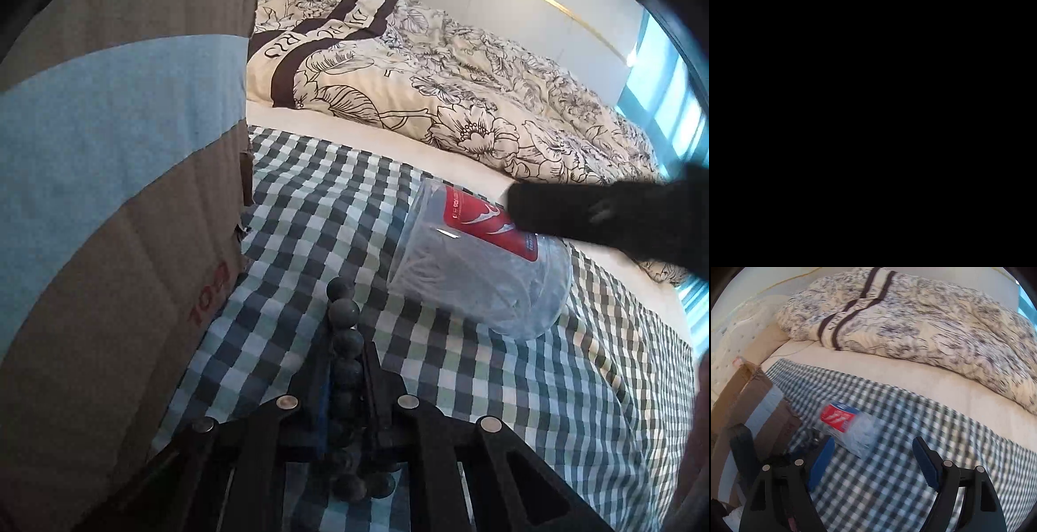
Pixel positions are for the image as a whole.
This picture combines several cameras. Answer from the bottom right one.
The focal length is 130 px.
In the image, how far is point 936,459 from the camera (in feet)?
0.24

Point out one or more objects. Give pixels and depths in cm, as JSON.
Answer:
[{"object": "floral duvet", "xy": [915, 317], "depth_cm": 31.6}]

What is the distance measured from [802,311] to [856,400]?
0.67 m

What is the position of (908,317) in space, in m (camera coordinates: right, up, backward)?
(0.115, 0.283, -0.329)

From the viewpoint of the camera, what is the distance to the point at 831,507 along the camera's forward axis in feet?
0.44

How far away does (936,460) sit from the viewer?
73mm

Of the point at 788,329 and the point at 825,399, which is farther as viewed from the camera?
the point at 788,329

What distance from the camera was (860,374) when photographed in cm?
30.4

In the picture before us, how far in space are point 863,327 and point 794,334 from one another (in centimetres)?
46.1

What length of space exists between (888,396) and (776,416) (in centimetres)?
20.9

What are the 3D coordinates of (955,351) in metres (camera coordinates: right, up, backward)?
(0.185, 0.118, -0.222)

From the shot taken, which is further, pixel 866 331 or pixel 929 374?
pixel 866 331

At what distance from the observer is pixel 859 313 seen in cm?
39.1

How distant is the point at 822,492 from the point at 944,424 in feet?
0.77

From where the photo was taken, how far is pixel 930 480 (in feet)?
0.22

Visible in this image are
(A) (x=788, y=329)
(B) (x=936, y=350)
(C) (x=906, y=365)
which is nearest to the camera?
(B) (x=936, y=350)

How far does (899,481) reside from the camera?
6.12 inches

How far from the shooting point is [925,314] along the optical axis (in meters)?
0.34
